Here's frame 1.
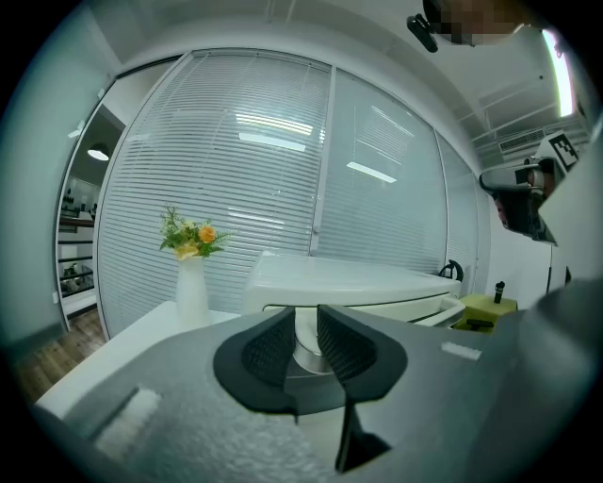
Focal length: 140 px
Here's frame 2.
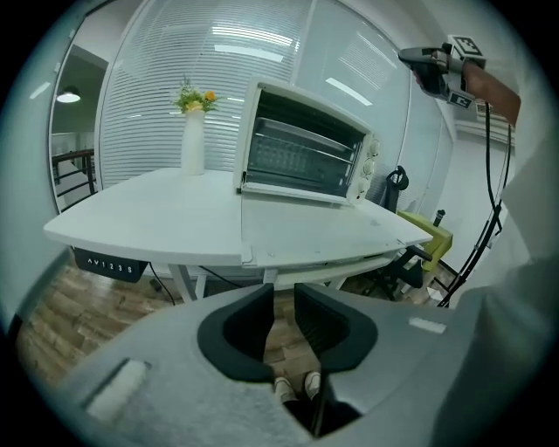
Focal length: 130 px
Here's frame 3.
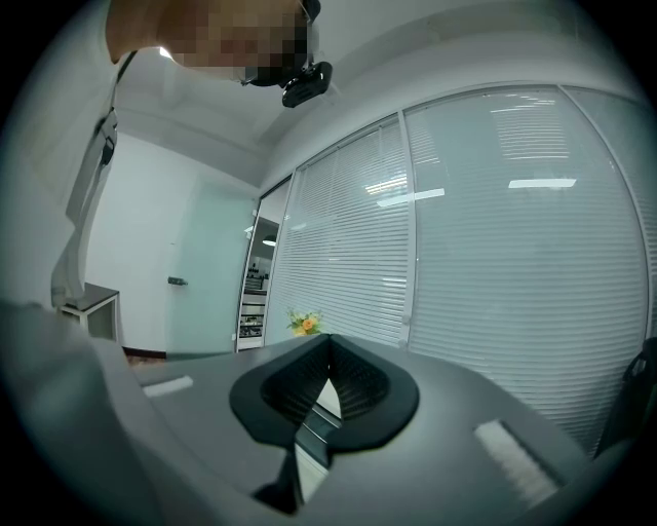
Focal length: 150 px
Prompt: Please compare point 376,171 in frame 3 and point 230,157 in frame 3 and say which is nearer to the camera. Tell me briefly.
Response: I'd say point 376,171 in frame 3.

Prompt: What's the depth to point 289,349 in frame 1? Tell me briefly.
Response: Maybe 9.8 cm.

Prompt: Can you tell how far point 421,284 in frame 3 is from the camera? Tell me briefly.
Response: The depth is 52.3 cm.

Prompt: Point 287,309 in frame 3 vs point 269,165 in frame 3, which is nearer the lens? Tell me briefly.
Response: Should be point 287,309 in frame 3.

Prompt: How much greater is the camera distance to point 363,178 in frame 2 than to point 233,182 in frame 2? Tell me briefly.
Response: Looks like 8.1 cm.

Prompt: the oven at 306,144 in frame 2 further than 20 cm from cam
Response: yes

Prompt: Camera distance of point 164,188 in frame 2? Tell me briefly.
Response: Estimated at 26.9 cm.

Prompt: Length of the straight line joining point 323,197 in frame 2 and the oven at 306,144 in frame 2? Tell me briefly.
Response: Approximately 15.7 cm.

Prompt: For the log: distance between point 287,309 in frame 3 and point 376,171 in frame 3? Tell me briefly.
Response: 105.7 cm or so.

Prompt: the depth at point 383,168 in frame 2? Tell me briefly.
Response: About 90.0 cm.

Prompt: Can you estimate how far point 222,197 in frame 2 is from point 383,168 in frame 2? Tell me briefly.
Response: They're about 123.7 cm apart.

